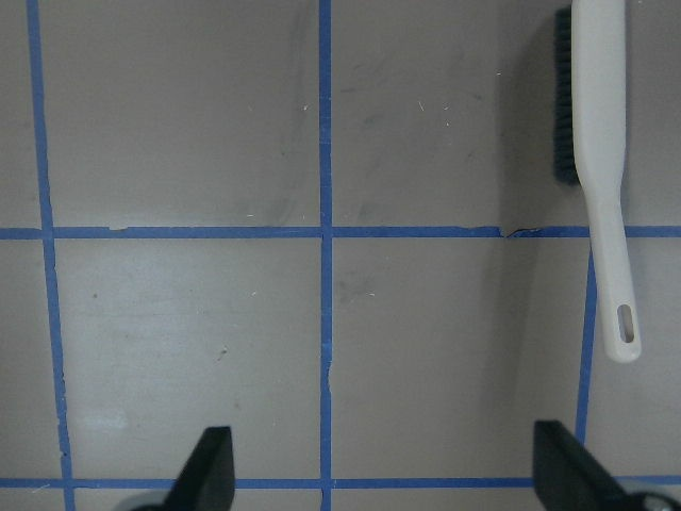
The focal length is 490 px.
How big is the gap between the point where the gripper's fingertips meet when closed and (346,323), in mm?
287

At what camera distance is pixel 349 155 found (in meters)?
0.424

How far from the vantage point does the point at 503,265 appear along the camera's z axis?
1.444ft

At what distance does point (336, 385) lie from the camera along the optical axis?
0.456 metres

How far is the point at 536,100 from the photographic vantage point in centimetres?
41.8

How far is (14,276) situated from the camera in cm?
43.8

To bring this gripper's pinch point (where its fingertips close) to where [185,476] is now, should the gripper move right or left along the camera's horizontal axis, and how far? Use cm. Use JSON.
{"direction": "left", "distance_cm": 4.9}

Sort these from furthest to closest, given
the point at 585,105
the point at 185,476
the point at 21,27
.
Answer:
the point at 21,27, the point at 585,105, the point at 185,476

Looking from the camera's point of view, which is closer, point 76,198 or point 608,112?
point 608,112

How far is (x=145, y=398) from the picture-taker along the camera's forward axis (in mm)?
457

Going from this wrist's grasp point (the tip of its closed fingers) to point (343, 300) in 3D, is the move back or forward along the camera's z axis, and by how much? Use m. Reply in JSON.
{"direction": "forward", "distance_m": 0.283}

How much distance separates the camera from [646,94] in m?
0.418

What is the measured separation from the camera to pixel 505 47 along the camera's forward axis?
16.20 inches

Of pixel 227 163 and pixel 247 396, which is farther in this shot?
pixel 247 396

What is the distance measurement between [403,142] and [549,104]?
0.127 meters

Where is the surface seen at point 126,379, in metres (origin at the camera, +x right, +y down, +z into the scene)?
(-0.198, 0.112, 0.454)

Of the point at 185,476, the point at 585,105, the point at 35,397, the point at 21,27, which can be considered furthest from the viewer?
the point at 35,397

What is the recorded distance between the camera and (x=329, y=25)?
1.338 ft

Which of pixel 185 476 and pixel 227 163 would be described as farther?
pixel 227 163

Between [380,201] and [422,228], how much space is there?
44 mm

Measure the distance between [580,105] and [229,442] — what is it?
35.1cm

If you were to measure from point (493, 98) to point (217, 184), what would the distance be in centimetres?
24.6

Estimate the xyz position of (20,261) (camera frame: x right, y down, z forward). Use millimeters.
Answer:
(-284, 4, 436)

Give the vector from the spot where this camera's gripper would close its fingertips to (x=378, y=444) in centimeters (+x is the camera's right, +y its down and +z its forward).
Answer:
(2.2, 11.9, 30.5)

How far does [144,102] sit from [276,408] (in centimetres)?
29.4

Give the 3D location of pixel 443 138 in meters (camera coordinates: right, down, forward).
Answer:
(0.087, -0.101, 0.423)

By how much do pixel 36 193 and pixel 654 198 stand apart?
1.769ft
